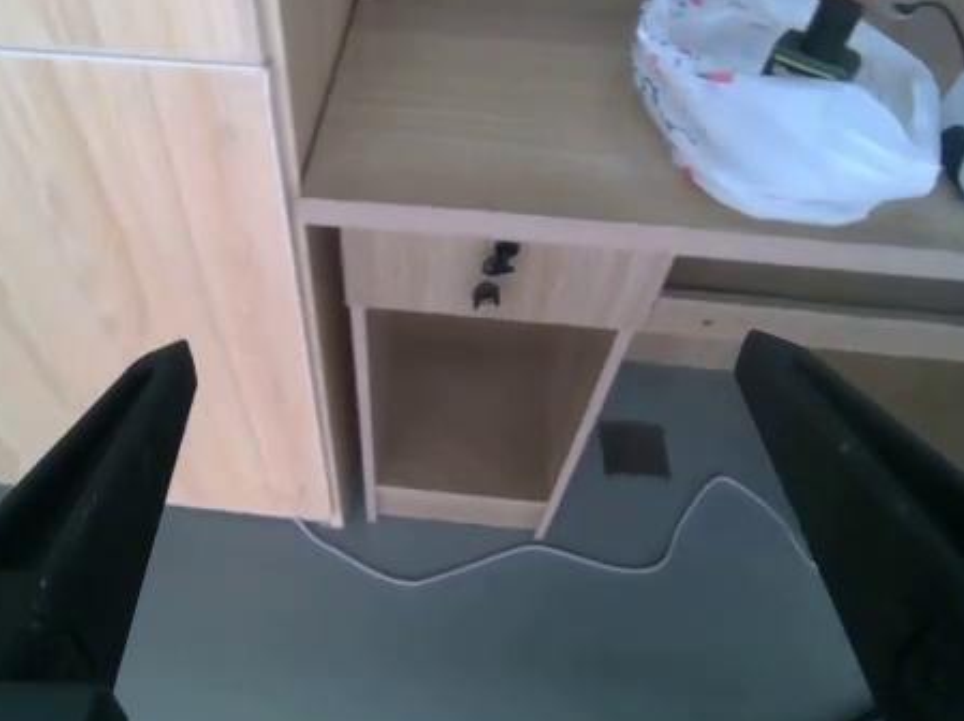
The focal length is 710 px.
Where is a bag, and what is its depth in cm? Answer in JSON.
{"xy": [806, 149], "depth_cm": 53.9}
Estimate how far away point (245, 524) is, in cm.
114.5
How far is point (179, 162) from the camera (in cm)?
56.7
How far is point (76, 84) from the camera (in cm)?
52.1
